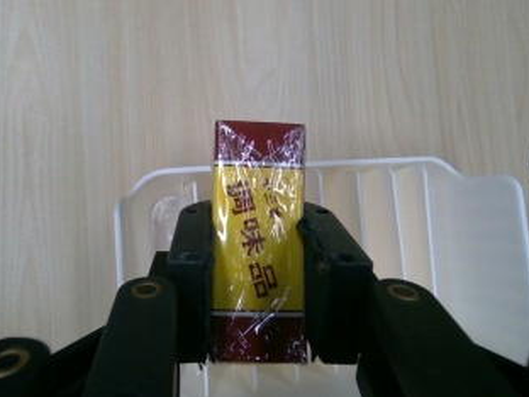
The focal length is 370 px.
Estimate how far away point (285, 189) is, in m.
0.09
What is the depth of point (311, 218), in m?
0.09
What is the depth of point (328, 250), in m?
0.08
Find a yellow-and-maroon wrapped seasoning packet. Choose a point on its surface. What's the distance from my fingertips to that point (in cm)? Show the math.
Where the fingertips would meet: pixel (245, 225), depth ≈ 11.2 cm
Yellow-and-maroon wrapped seasoning packet: pixel (258, 255), depth ≈ 9.2 cm
Ahead = object depth − fingertip depth = 9.2 − 11.2 = -2.0 cm
Right of the fingertips ≈ 0.2 cm
Down from the fingertips ≈ 0.6 cm
Distance = √(ahead² + right² + down²) = √((-2.0)² + 0.2² + 0.6²) = 2.1 cm
